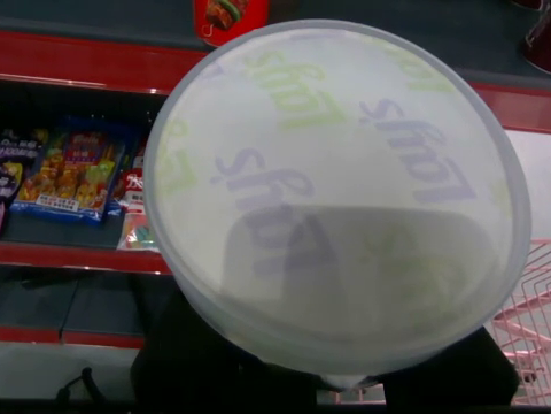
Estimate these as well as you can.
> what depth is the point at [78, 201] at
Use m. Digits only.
0.684
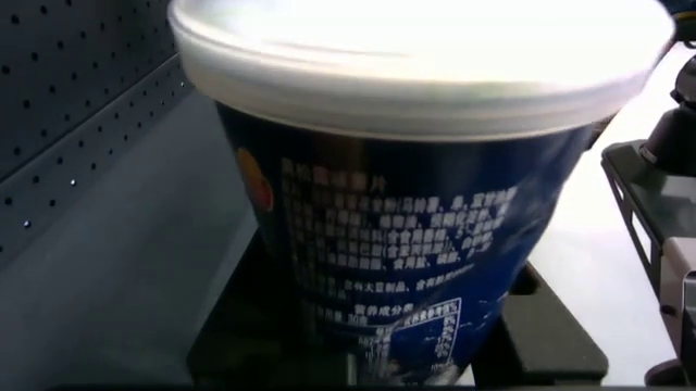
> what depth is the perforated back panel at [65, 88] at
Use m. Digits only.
0.297
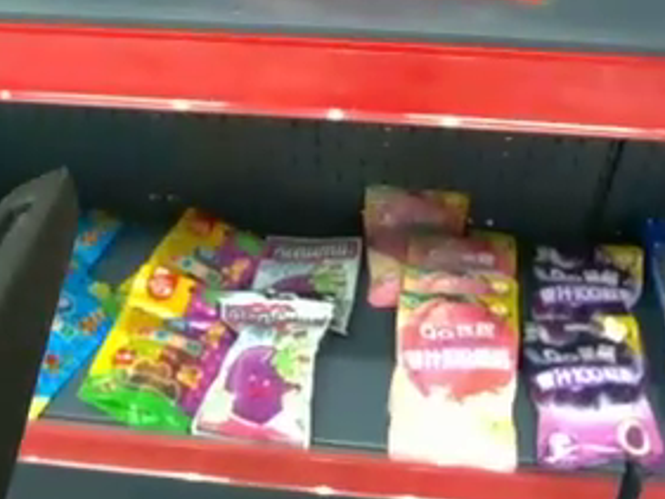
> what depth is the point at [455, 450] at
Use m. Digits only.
0.677
